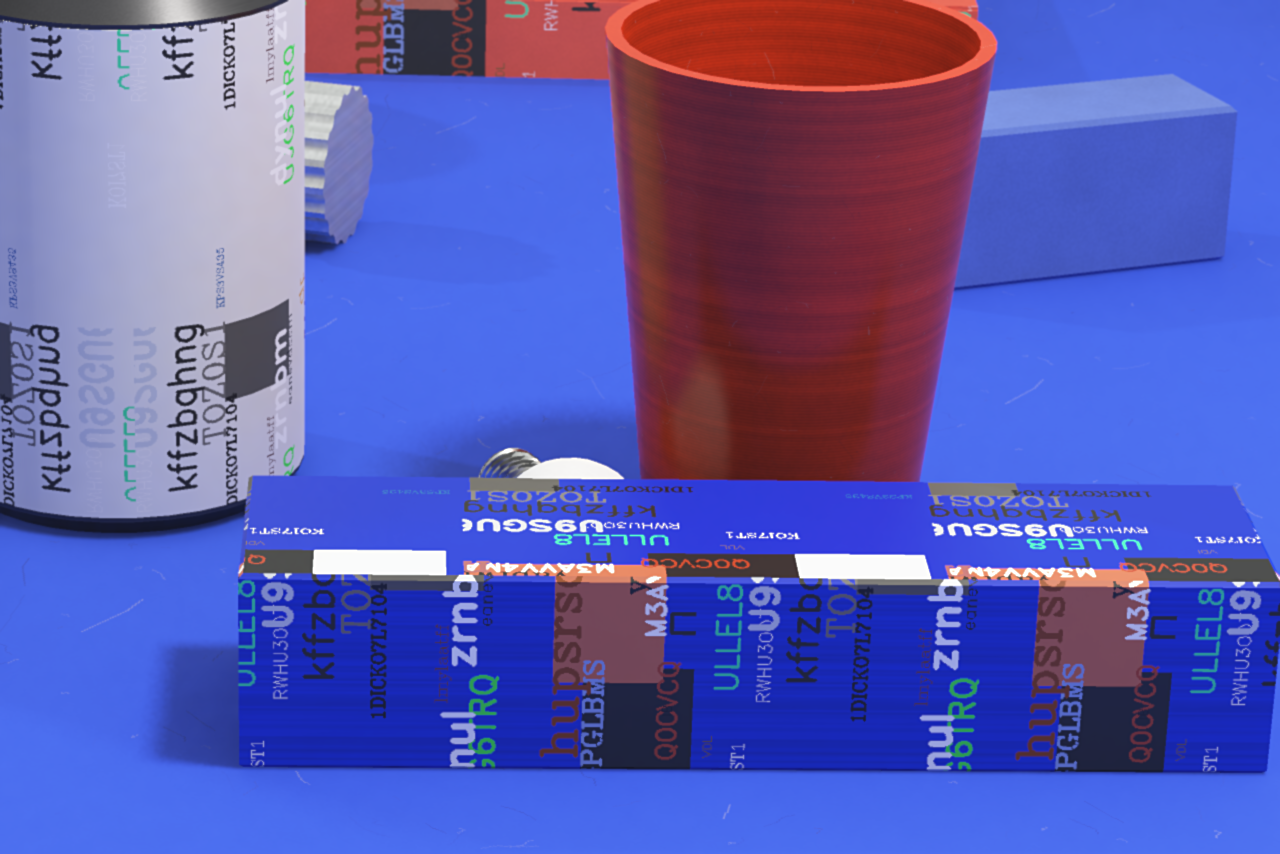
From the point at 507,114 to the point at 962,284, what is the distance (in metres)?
0.17

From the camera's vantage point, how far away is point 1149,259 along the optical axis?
96.5 cm

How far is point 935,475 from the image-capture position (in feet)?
2.75

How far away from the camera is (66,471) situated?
2.582 ft

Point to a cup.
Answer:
(791, 228)

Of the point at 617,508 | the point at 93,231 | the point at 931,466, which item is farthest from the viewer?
the point at 931,466

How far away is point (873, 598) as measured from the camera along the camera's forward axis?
0.69m

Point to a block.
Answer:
[1097,181]

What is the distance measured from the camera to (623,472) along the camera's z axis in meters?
0.83

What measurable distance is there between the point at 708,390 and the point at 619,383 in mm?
125

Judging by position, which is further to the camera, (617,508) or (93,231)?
(93,231)

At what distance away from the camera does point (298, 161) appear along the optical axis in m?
0.79

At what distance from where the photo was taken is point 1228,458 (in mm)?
852

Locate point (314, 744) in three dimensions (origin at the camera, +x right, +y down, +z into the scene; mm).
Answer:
(-57, 56, 699)

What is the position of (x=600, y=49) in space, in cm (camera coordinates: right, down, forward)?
(-1.1, -10.4, 109.7)

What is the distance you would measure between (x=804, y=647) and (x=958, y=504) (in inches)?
1.89

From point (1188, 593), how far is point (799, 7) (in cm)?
16.1

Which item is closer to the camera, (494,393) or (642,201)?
(642,201)

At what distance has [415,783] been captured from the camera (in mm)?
697
